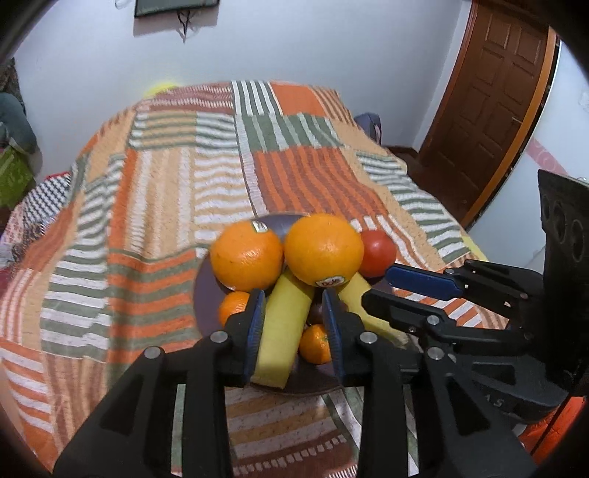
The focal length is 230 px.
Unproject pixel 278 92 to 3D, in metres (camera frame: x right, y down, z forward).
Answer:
(-0.041, -0.358, 0.477)

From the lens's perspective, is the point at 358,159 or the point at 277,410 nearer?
the point at 277,410

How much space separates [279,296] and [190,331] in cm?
8.7

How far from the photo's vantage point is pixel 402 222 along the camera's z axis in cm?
30.1

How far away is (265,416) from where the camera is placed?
0.441 feet

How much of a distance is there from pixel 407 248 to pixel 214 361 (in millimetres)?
268

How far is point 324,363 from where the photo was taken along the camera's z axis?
0.538 feet

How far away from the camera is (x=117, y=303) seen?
155 mm

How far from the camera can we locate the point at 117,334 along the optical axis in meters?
0.143

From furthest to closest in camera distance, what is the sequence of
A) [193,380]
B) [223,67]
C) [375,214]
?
[223,67] → [375,214] → [193,380]

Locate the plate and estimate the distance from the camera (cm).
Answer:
[206, 289], 19.3 cm

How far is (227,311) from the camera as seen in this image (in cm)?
16.3

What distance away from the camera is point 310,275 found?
0.160m

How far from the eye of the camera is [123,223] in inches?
8.03

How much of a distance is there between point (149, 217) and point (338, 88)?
1.418 meters

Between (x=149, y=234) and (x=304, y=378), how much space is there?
0.745 feet

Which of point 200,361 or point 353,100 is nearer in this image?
point 200,361

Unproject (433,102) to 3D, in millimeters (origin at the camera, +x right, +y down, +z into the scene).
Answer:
(1265, -1240, 1513)
